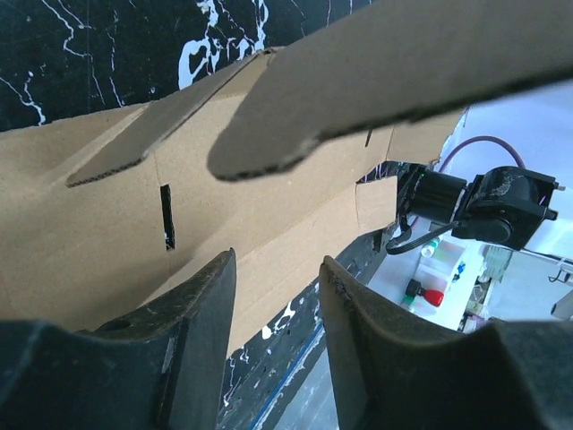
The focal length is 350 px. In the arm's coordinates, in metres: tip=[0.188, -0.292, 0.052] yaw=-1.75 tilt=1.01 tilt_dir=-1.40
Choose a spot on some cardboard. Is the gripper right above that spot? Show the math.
Cardboard: pixel (108, 233)
Where the gripper would land: (222, 237)
Error right in the image: about -0.047 m
Error up in the image: about 0.028 m
Image right, in the arm's axes = (cos(yaw), sin(yaw)) = (cos(-1.75), sin(-1.75)) = (-0.178, -0.984)
Image up, in the arm's axes = (-sin(yaw), cos(yaw)) = (0.984, -0.178)
Move = error right * image right + error up * image up = -0.047 * (-0.178, -0.984) + 0.028 * (0.984, -0.178) = (0.036, 0.041) m
New position = tip + move = (0.188, -0.292) + (0.036, 0.041) = (0.224, -0.251) m
Length of the move = sqrt(0.036^2 + 0.041^2) = 0.055 m
Lined up (within 0.02 m)? 0.055 >= 0.02, so no
